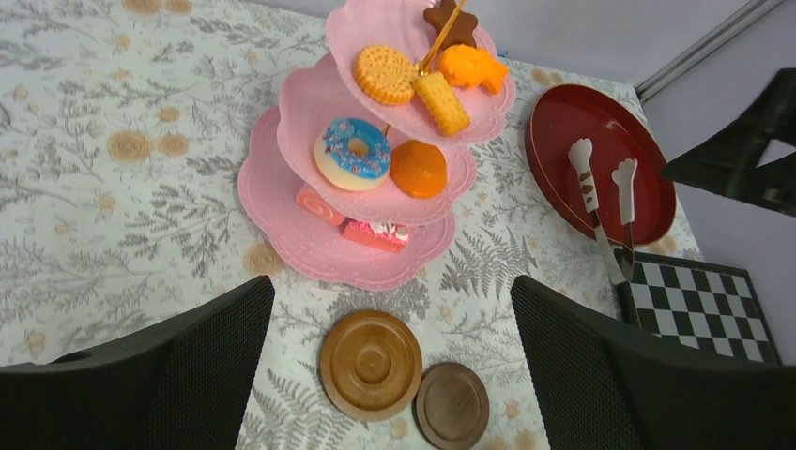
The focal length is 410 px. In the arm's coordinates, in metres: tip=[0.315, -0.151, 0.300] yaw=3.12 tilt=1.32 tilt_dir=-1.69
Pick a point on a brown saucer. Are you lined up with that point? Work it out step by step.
Brown saucer: at (372, 358)
Where the gripper would land, going straight down: (287, 362)
Gap right in the image: about 0.085 m
Gap up in the image: about 0.008 m
Image right, in the arm's axes = (cos(yaw), sin(yaw)) = (cos(3.12), sin(3.12)) = (-1.000, 0.022)
Image up, in the arm's axes = (-sin(yaw), cos(yaw)) = (-0.022, -1.000)
Move = gap right * image right + gap up * image up = 0.085 * (-1.000, 0.022) + 0.008 * (-0.022, -1.000) = (-0.085, -0.006) m
New position = tip + move = (0.315, -0.151) + (-0.085, -0.006) = (0.230, -0.157) m
Distance to move = sqrt((-0.085)^2 + (-0.006)^2) = 0.085 m
Lined up (within 0.02 m)? 0.085 >= 0.02, so no
